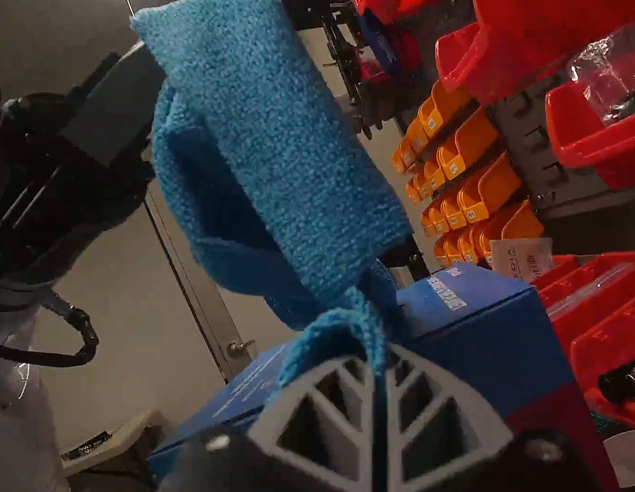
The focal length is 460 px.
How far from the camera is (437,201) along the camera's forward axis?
0.86 meters

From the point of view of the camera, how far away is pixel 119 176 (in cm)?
22.3

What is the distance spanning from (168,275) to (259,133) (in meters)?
2.65

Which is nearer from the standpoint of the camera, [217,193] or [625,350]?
[217,193]

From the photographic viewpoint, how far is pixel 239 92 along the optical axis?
157mm

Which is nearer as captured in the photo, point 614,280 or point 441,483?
point 441,483

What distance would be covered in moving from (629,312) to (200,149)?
0.32 meters

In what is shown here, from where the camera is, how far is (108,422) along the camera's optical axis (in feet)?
8.54

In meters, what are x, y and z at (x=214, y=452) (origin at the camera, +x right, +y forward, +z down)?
(-0.018, 0.077, 0.035)

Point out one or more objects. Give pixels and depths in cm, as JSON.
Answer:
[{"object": "towel", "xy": [266, 158], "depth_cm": 15.1}]

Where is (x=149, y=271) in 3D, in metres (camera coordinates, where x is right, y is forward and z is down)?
(-0.961, 2.659, 0.147)

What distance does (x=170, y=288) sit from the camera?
2.65 m

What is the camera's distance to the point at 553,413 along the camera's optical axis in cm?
17.0

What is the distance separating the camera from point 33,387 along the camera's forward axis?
13.94 inches

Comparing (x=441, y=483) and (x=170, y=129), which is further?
(x=170, y=129)

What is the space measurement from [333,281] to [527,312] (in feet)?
0.28

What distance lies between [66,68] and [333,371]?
3.22m

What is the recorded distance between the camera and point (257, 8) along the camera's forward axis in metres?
0.17
